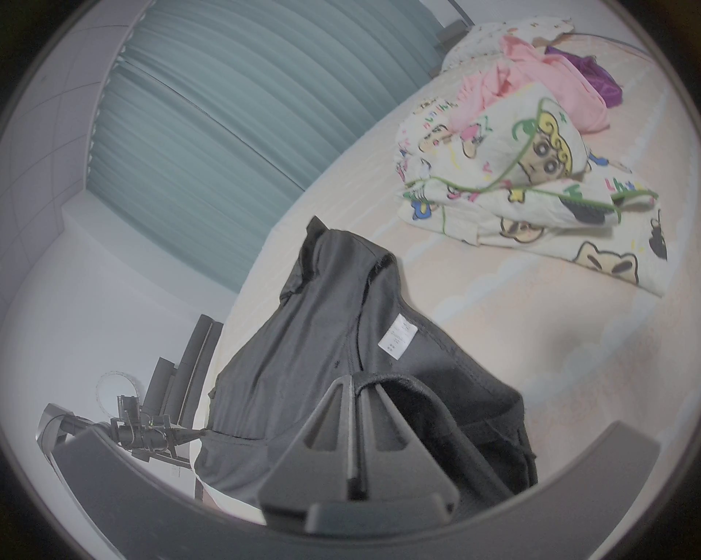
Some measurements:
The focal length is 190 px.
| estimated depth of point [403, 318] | 15 centimetres |
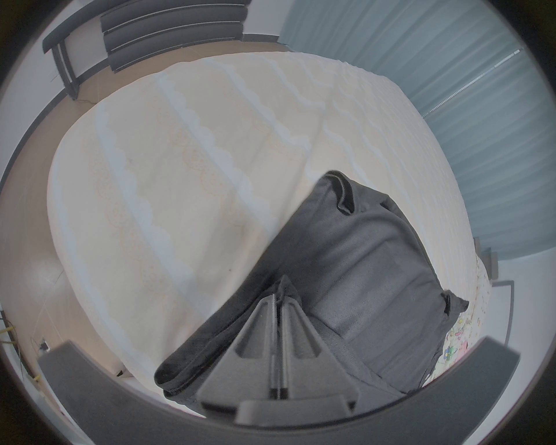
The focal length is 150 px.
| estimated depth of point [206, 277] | 10 centimetres |
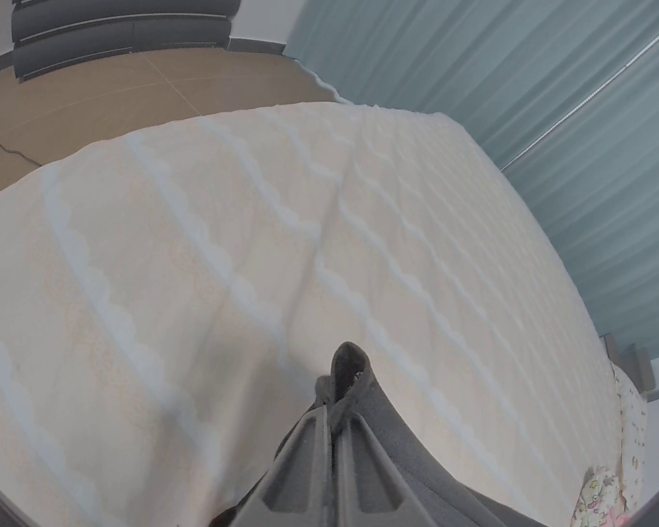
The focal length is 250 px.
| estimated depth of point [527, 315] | 38 centimetres |
